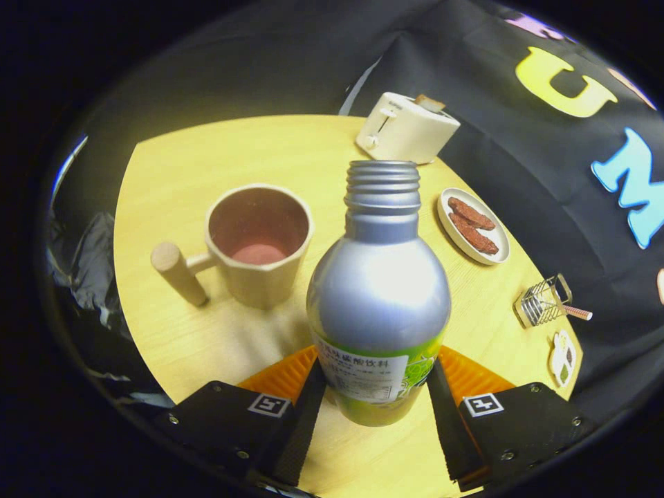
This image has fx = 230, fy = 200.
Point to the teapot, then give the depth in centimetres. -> I don't see the teapot anywhere in the frame.
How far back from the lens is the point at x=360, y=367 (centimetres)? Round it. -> That's 8 centimetres.
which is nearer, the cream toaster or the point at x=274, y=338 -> It looks like the point at x=274, y=338 is nearer.
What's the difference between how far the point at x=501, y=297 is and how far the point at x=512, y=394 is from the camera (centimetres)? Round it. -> Close to 27 centimetres.
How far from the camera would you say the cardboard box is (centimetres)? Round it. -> I'd need a view that shows the cardboard box, and this one doesn't.
